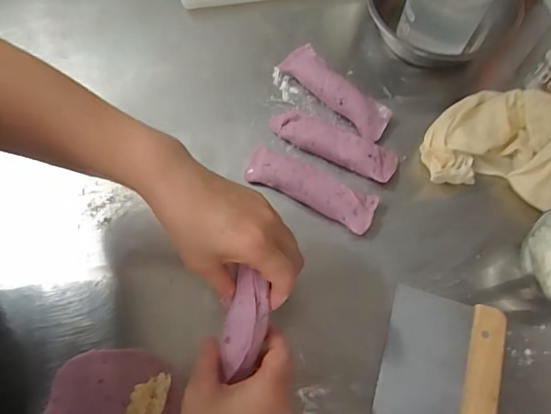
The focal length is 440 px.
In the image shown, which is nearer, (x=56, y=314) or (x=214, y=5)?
(x=56, y=314)

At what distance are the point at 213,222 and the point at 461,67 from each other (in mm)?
450

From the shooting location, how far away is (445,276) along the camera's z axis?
470 millimetres

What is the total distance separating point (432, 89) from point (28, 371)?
0.584 meters

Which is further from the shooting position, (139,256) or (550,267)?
(139,256)

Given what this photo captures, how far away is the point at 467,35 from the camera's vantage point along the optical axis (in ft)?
1.752

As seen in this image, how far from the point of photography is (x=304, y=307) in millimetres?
506

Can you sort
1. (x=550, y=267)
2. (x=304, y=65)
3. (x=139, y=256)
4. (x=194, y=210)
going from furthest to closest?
(x=139, y=256), (x=304, y=65), (x=550, y=267), (x=194, y=210)

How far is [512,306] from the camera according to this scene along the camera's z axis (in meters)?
0.514

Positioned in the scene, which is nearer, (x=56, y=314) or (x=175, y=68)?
(x=56, y=314)

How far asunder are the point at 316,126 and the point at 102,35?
32.8 cm

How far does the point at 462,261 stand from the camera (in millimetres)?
477

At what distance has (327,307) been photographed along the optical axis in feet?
1.637

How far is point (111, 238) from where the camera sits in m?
0.618

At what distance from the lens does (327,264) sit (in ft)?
1.702

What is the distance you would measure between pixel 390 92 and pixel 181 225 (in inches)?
14.23

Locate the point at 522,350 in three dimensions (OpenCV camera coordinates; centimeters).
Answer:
(25.2, 14.6, 44.5)

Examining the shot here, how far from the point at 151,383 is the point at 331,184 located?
0.272m

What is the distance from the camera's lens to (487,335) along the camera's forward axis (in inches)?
17.18

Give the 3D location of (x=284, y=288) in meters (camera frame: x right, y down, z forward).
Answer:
(0.007, 0.061, 0.328)

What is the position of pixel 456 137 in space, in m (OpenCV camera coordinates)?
(0.204, -0.078, 0.492)

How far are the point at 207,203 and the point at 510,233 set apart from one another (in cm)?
39.5

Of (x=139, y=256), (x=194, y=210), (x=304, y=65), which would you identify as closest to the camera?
(x=194, y=210)
